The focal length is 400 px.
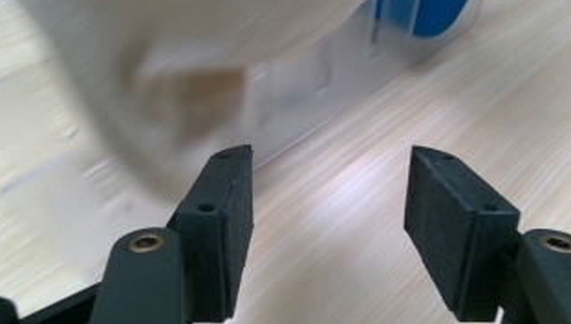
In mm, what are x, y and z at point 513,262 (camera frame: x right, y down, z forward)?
(45, 20, 75)

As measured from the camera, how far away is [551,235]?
0.072 m

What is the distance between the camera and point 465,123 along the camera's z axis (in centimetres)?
23.0

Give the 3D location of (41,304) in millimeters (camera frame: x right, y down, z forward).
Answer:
(-108, 64, 178)

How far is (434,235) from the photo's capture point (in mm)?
94

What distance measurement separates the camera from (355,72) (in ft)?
0.736

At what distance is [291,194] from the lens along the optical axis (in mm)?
207

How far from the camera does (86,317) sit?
7.1 centimetres

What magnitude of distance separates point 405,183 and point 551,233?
5.23 inches

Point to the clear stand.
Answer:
(330, 70)

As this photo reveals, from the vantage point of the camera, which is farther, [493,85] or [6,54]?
[6,54]

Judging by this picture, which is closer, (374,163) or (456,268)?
(456,268)

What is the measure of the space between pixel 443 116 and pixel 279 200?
113 mm

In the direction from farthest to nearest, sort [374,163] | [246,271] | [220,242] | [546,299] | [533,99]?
[533,99], [374,163], [246,271], [220,242], [546,299]

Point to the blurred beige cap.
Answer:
(145, 50)

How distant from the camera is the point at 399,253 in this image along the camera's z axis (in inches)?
7.07

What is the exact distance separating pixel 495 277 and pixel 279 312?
0.349 feet

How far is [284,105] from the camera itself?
0.199 metres

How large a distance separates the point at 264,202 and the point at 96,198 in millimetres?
89
